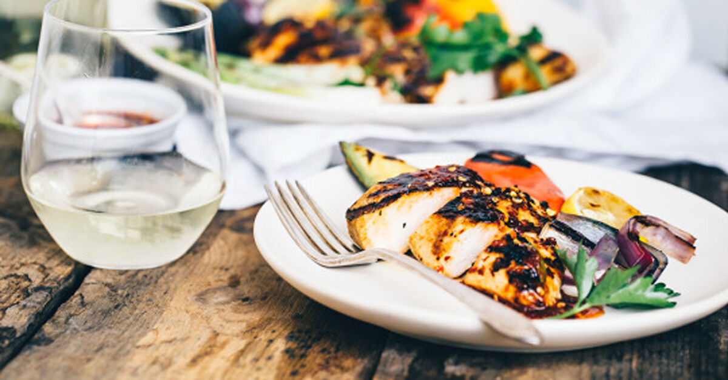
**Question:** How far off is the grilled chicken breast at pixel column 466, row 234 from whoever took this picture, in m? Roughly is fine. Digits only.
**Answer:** 0.71

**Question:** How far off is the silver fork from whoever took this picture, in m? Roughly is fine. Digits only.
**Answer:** 0.72

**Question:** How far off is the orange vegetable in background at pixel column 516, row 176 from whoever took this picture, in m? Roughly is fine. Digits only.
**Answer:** 0.82

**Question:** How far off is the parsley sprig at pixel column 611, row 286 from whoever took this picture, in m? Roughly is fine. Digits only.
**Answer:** 0.67

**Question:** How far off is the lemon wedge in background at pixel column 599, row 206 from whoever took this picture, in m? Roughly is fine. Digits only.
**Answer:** 0.78

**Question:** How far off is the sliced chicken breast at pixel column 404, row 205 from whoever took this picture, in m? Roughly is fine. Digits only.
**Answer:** 0.74

